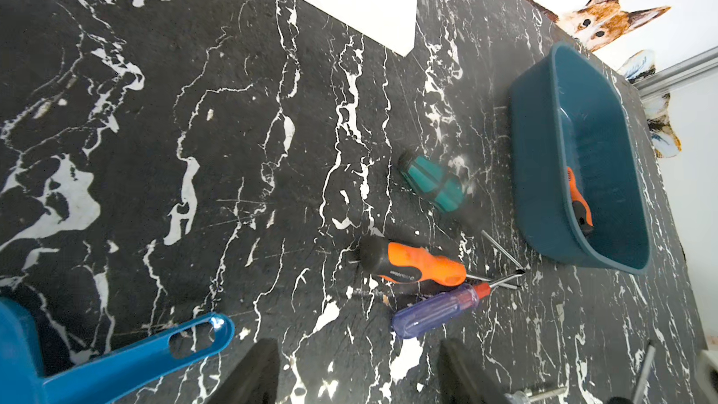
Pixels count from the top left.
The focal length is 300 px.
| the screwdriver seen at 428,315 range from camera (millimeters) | 229 |
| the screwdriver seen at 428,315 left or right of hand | right |
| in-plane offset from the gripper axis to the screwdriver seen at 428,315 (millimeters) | right 52, down 98 |
